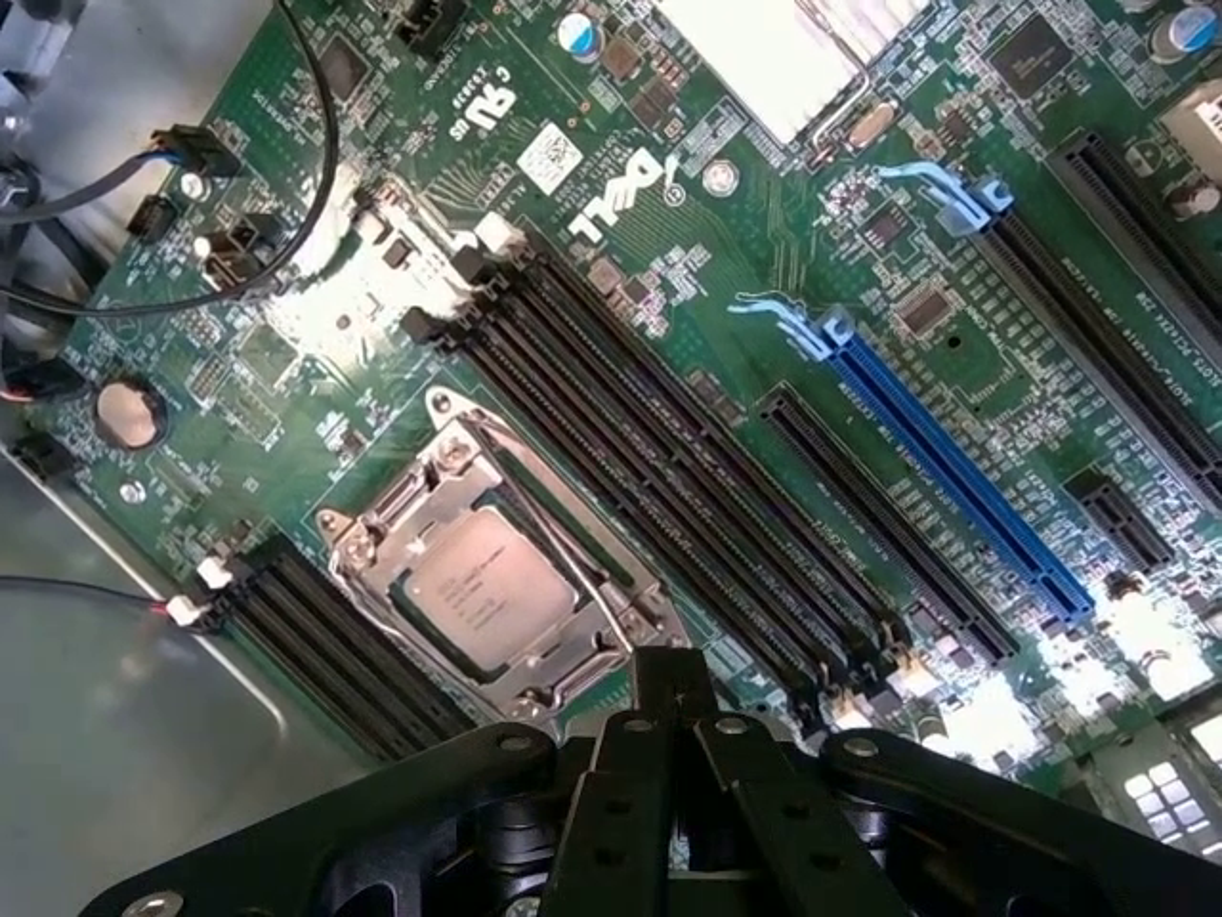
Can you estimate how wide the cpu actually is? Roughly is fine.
4 centimetres or so.
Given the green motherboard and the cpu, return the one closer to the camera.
the green motherboard
